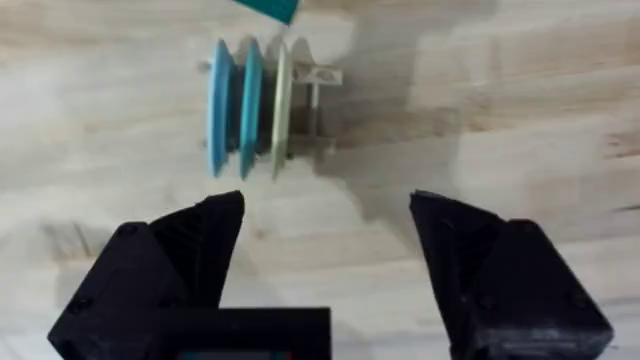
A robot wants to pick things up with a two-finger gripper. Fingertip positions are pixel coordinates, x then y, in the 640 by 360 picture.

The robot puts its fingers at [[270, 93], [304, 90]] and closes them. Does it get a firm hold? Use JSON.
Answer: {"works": true}

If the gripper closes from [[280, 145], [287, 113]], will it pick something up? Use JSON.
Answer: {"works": false, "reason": "too_narrow"}

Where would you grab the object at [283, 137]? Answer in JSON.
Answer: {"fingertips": [[266, 113], [303, 117]]}

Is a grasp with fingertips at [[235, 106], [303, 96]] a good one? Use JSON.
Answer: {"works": false, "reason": "finger_hits_object"}

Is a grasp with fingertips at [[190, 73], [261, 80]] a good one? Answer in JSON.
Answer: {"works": true}

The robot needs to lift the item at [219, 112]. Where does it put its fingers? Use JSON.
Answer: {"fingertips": [[206, 108], [247, 111]]}

